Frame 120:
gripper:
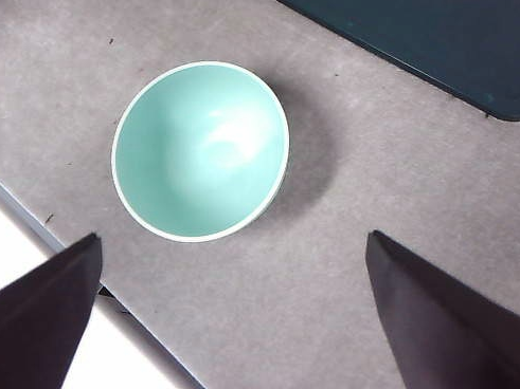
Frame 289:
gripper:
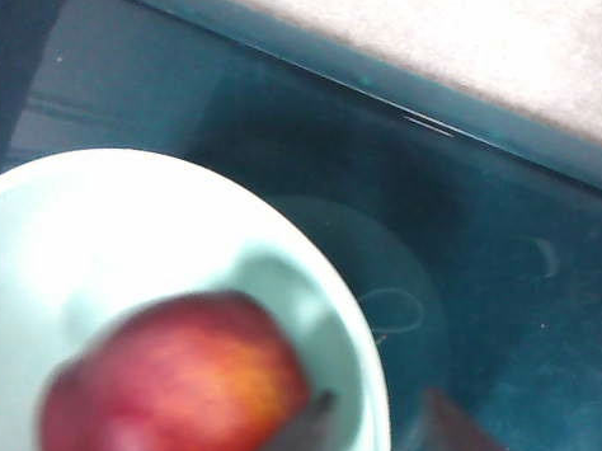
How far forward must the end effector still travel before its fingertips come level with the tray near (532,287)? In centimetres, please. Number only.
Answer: 4
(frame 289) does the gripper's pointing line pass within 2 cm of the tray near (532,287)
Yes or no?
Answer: no
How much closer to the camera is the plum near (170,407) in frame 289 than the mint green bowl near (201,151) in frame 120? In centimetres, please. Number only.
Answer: 25
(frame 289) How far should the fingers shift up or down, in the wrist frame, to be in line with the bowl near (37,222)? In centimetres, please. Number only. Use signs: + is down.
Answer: -4
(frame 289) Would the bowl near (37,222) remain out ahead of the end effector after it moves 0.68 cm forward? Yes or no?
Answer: yes
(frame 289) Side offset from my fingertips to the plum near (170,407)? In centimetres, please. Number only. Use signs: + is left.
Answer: 4
